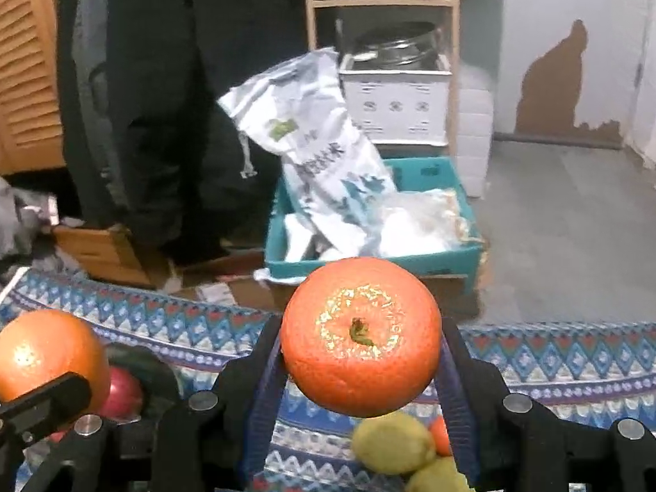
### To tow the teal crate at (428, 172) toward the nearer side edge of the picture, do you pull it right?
yes

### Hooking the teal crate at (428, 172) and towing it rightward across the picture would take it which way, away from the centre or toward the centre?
away from the centre

